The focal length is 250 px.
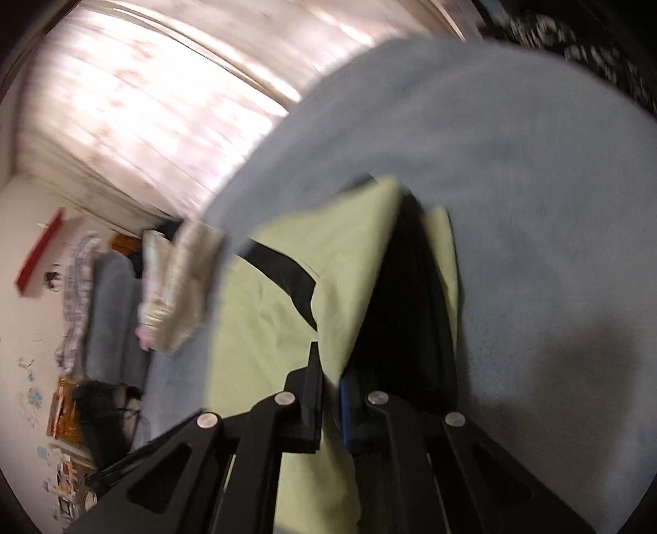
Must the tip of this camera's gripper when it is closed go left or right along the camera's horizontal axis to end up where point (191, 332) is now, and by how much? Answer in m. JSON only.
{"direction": "left", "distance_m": 0.303}

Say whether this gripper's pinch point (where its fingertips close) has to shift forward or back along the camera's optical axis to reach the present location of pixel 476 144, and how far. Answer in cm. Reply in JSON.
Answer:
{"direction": "forward", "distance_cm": 5.0}

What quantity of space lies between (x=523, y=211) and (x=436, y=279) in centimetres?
8.4

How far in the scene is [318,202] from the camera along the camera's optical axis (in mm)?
335

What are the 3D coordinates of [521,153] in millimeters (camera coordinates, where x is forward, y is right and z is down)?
(141, 158, -107)

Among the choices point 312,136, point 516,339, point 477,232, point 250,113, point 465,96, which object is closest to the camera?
point 516,339

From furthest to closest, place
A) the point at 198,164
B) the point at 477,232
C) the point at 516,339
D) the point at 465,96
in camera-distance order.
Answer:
the point at 198,164 → the point at 465,96 → the point at 477,232 → the point at 516,339

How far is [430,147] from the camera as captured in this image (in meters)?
0.222

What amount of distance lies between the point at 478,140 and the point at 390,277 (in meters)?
0.168

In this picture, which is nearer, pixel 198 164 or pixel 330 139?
pixel 330 139

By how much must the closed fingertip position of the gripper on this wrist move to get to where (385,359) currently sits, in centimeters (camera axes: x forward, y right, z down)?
(0.4, 3.0, 0.6)

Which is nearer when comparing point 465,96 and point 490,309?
point 490,309

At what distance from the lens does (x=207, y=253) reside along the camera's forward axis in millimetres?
548

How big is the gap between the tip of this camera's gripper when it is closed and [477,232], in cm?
13.0

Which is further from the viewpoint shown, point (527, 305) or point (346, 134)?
point (346, 134)

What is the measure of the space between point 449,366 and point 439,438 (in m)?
0.064

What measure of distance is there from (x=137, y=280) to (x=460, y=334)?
4.566 feet

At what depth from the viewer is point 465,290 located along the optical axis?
14.8 cm

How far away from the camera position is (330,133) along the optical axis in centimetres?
42.0

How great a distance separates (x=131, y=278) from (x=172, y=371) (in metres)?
0.700

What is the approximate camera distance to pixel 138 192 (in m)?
1.143

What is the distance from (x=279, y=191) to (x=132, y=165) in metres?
1.304

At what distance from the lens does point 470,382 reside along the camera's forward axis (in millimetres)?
121

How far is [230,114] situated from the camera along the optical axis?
941mm

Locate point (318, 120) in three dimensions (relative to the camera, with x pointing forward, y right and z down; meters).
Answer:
(0.510, -0.028, -0.386)

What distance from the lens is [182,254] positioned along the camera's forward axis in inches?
19.29

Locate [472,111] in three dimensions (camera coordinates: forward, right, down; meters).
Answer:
(0.195, 0.155, -0.187)
